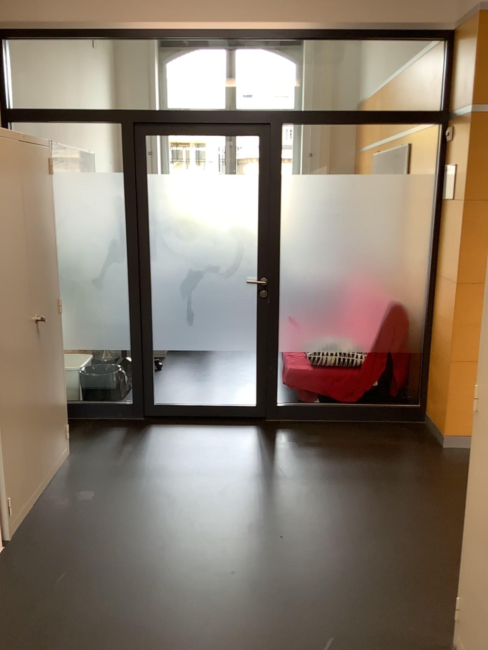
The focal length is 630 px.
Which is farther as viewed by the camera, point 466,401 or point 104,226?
point 104,226

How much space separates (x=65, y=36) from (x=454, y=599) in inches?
152

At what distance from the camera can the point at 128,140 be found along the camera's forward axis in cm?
422

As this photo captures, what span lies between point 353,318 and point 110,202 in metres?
1.88

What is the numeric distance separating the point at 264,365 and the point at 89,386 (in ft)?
4.40

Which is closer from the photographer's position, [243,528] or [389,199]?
[243,528]

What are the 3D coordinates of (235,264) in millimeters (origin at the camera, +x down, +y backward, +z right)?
(-422, -4402, -62)

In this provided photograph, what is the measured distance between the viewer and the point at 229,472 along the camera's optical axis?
3720 mm

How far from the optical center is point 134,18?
13.2 ft

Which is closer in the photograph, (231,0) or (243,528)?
(243,528)

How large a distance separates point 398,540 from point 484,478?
1.09 m

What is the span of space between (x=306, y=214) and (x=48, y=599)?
2849mm

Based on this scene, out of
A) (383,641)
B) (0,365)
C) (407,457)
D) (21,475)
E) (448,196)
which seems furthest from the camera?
(448,196)

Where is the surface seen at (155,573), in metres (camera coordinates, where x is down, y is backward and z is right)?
(1.08, -2.71, -0.39)

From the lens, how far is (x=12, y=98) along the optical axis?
14.8ft

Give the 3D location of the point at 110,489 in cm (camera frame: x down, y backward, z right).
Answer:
(91, -347, -74)

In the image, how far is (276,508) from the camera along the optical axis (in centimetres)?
329

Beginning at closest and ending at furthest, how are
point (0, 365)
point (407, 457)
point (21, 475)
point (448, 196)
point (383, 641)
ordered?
point (383, 641) → point (0, 365) → point (21, 475) → point (407, 457) → point (448, 196)

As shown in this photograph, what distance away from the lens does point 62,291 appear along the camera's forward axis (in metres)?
4.44

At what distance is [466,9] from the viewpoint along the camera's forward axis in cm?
393

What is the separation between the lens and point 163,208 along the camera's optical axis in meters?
4.32

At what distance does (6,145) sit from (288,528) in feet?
7.33

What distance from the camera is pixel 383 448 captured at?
406 cm
